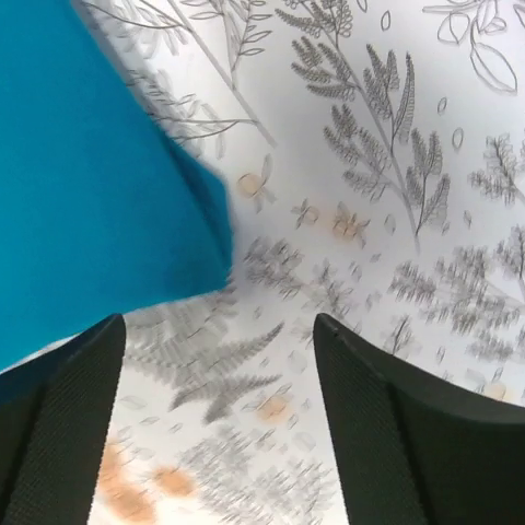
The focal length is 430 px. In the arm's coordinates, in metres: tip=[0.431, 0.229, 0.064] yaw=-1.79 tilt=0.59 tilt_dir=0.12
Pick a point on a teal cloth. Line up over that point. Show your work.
Teal cloth: at (38, 212)
Going straight down, the gripper lands at: (241, 281)
Error right in the picture ≈ -0.088 m
Error up in the picture ≈ 0.028 m
Picture right, in the arm's axes = (cos(yaw), sin(yaw)) = (cos(-1.79), sin(-1.79)) = (-0.217, -0.976)
Picture up, in the arm's axes = (-sin(yaw), cos(yaw)) = (0.976, -0.217)
Move = error right × picture right + error up × picture up = -0.088 × (-0.217, -0.976) + 0.028 × (0.976, -0.217) = (0.046, 0.080) m
Goal = tip + move = (0.431, 0.229) + (0.046, 0.080) = (0.477, 0.309) m
Length of the move = √(0.046² + 0.080²) = 0.092 m
Already lined up (within 0.02 m)? 0.092 ≥ 0.02, so no
